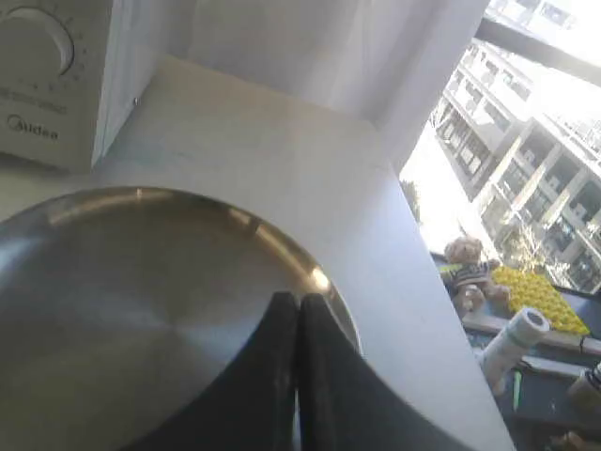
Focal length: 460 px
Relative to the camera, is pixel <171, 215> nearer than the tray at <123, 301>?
No.
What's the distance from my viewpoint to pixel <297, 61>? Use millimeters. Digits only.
762
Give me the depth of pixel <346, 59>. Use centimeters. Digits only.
76.1
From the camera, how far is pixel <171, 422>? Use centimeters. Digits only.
6.4
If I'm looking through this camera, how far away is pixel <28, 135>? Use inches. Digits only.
14.0
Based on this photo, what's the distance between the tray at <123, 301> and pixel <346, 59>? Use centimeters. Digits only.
57.6
